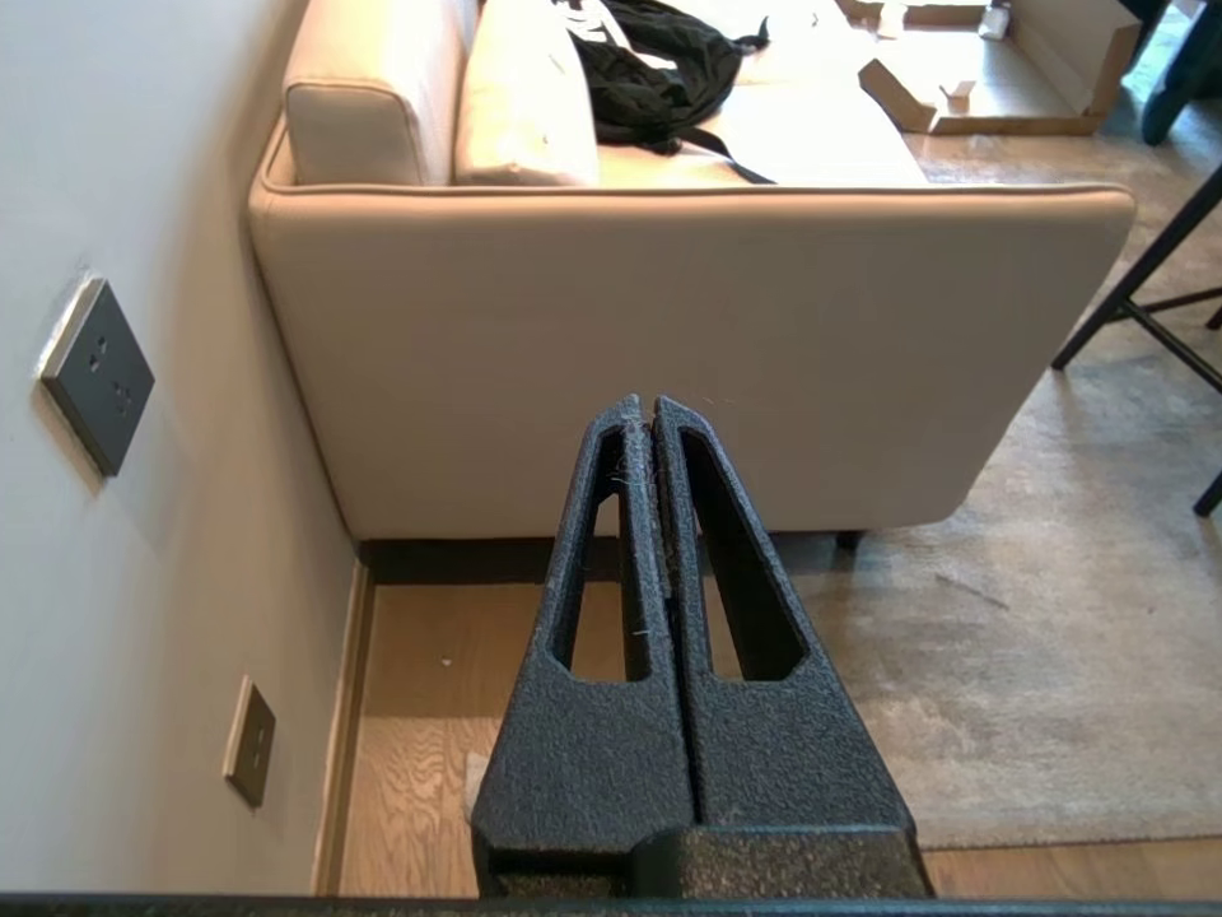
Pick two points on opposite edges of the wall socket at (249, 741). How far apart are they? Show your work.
Physical span: about 8.7 cm
Edges: (241, 795), (258, 692)
Span in pixels = sqrt((258 - 241)^2 + (795 - 692)^2) = 104 px
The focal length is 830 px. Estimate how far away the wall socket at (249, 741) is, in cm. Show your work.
Distance from the camera = focal length * physical span / span in pixels = 830 * 8.7 / 104 = 69.4 cm
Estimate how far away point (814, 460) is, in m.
1.03
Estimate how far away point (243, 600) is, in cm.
72.0
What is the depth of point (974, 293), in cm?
83.3
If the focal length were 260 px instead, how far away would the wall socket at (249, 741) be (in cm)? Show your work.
Distance from the camera = focal length * physical span / span in pixels = 260 * 8.7 / 104 = 21.8 cm
